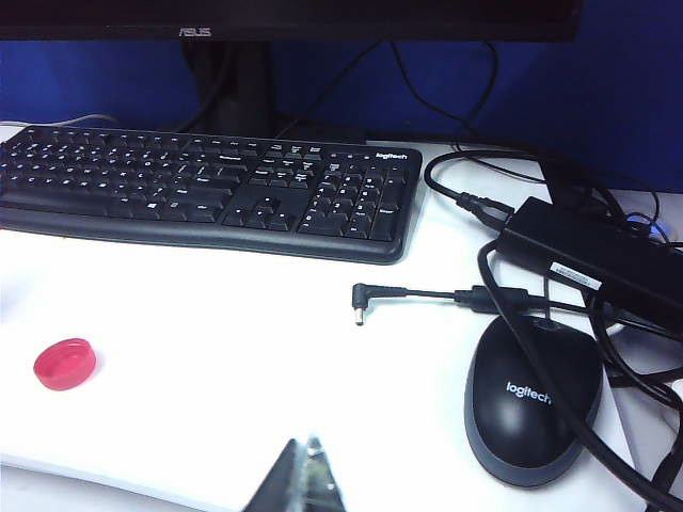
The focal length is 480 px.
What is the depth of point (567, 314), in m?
0.332
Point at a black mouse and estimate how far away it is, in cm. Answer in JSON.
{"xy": [534, 400], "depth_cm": 22.7}
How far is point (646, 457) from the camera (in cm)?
30.8
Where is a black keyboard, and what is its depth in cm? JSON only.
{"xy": [204, 187], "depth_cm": 43.5}
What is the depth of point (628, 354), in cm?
38.2
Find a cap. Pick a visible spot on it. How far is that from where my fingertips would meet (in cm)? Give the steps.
Where the fingertips would meet: at (302, 443), depth: about 9.6 cm
Cap: at (64, 364), depth: about 29.2 cm
Forward = object depth - fingertip depth = 29.2 - 9.6 = 19.6 cm
Right of the fingertips: about -16.0 cm
Down from the fingertips: about 2.9 cm
Distance = sqrt(forward^2 + right^2 + down^2) = sqrt(19.6^2 + (-16.0)^2 + 2.9^2) = 25.5 cm
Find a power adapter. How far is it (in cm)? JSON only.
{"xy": [598, 261], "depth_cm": 34.5}
